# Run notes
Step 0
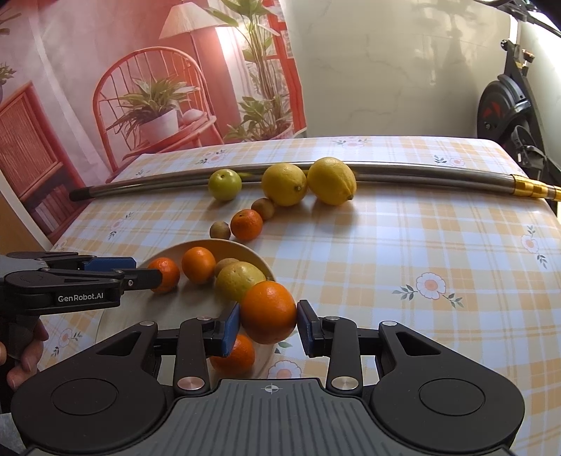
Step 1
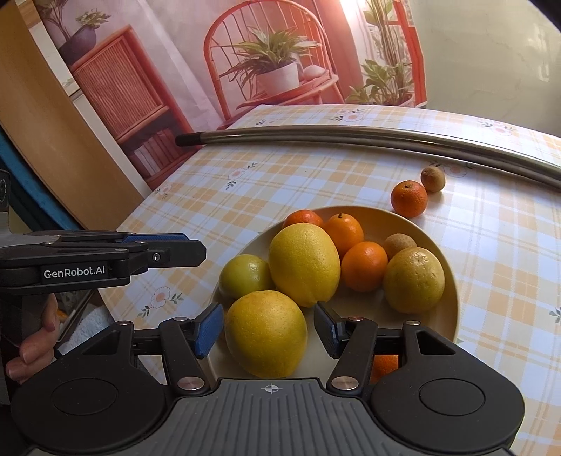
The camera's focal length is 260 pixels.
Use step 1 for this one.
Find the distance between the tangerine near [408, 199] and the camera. 217 mm.
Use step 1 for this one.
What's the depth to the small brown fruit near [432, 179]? 225 mm.
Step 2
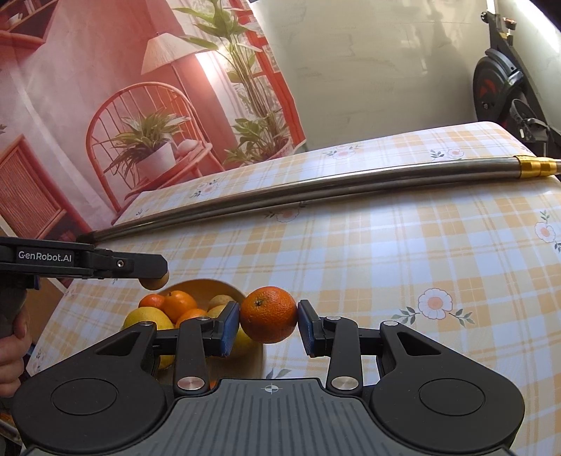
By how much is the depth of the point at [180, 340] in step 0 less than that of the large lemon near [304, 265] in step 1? 99 mm.
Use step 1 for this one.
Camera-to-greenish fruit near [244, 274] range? 204 mm.
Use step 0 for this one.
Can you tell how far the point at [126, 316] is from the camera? 256 mm.
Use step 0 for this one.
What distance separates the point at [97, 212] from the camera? 481 mm.
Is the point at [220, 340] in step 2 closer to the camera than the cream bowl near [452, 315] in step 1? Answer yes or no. Yes.
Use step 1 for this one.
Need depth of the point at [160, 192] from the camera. 488 mm.
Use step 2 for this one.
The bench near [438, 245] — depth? 218 mm.
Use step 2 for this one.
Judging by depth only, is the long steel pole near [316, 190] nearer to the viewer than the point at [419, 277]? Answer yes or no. No.
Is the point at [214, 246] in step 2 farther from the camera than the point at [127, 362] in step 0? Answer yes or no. Yes.
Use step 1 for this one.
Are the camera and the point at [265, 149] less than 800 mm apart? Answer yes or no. Yes.
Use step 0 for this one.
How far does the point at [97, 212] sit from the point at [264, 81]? 863 mm.
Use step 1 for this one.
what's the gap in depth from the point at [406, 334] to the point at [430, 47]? 690 mm.
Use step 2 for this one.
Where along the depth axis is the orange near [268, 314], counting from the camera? 125 mm.
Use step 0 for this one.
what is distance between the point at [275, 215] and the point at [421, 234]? 180 mm.
